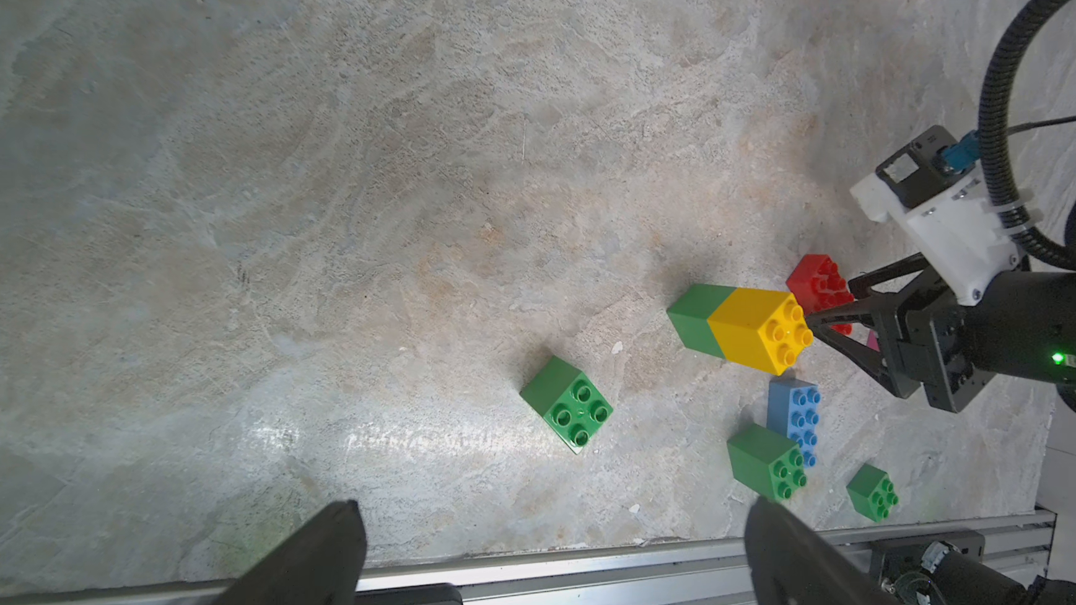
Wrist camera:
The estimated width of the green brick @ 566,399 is one inch.
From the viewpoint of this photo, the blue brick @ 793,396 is twelve inches away.
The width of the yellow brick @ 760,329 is two inches.
